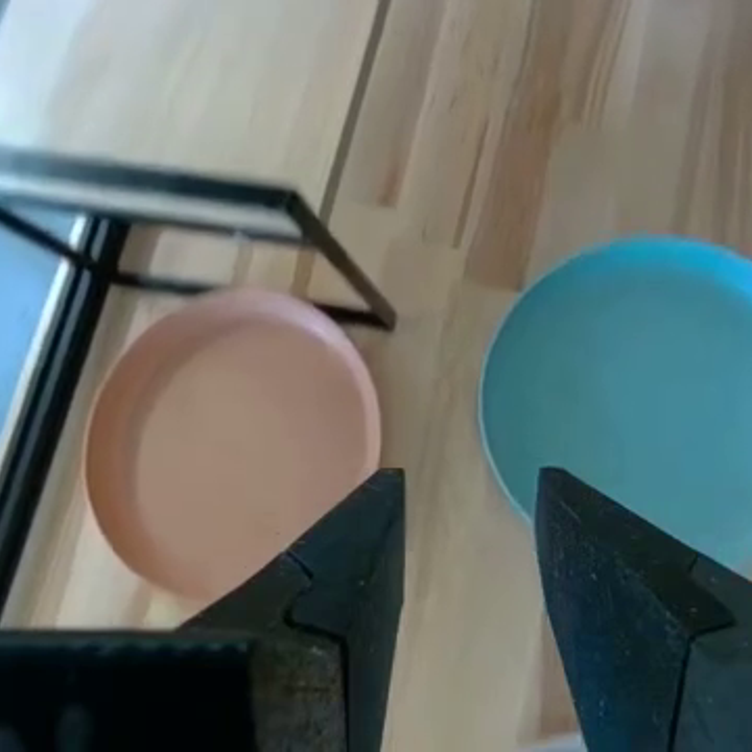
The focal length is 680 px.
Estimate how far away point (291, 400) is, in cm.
41.7
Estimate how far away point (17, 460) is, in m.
0.43
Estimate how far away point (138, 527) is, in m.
0.41
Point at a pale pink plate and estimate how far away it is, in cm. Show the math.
Pixel: (235, 425)
Edge pixels: (105, 534), (341, 331)
Span in the image = √((341 - 105)² + (534 - 331)²) = 311 px
Actual span ≈ 18.5 cm
Depth = focal length · actual span / span in the image = 680 · 18.5 / 311 = 40.5 cm
